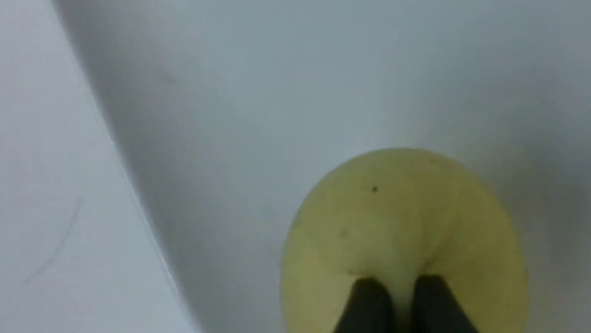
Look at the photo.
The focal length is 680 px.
Query: I'd like to know the distance between point 42,228 and point 434,19. Answer in cm. Answer in a sentence.
Result: The 3D distance between point 42,228 and point 434,19 comes to 14.1 cm.
Query: I'd like to know the distance between point 530,76 and point 508,13. Answer in cm. Answer in a sentence.
Result: The 3D distance between point 530,76 and point 508,13 comes to 1.6 cm.
Query: I'd like to know the distance between point 501,250 and point 248,192. Answer in cm. Answer in a sentence.
Result: The 3D distance between point 501,250 and point 248,192 comes to 8.5 cm.
